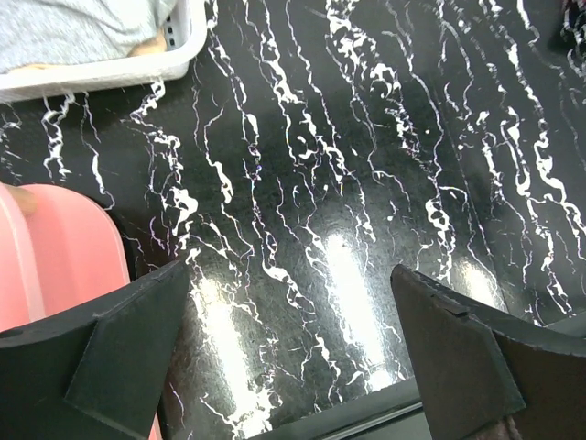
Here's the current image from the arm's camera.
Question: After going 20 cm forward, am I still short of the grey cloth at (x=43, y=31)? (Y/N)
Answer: Y.

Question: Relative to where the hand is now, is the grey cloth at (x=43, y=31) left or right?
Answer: Left.

